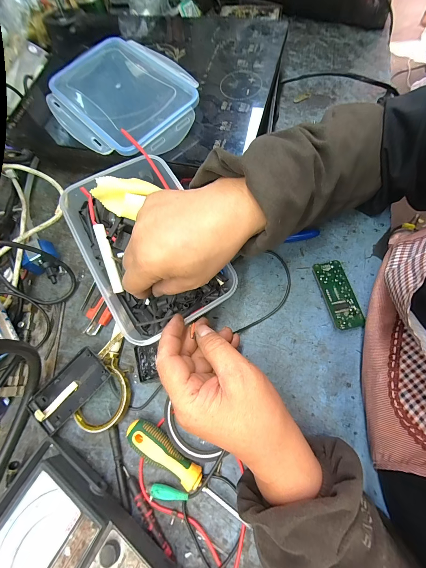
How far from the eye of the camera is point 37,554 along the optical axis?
22.6cm

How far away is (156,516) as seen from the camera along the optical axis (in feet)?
0.854

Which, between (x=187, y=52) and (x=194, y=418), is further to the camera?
(x=187, y=52)

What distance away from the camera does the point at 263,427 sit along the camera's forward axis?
7.56 inches

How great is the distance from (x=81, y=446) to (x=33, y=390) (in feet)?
0.276

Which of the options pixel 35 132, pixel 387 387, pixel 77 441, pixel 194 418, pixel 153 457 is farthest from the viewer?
pixel 35 132

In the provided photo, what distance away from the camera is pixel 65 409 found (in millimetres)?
290

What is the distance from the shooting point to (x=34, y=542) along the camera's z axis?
230mm

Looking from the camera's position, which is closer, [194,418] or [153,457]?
[194,418]

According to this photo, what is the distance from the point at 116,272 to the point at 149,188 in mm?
106

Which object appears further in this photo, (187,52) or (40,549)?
(187,52)

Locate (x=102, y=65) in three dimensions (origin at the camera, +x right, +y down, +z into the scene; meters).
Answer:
(-0.154, -0.306, 0.358)

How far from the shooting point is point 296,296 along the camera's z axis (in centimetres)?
32.2

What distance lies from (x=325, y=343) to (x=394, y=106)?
10.05 inches

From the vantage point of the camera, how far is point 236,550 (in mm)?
247

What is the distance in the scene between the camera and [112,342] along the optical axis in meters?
0.306

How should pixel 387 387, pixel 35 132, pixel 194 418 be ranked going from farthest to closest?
pixel 35 132 → pixel 387 387 → pixel 194 418

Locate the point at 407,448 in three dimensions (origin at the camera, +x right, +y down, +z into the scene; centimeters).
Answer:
(14.6, 12.3, 19.1)

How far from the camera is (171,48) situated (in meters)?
0.396

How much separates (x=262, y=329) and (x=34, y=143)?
15.99 inches

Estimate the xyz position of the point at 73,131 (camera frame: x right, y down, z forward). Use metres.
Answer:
(-0.178, -0.195, 0.326)

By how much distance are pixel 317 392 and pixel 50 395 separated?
0.996 feet

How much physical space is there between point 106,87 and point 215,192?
26.0 cm
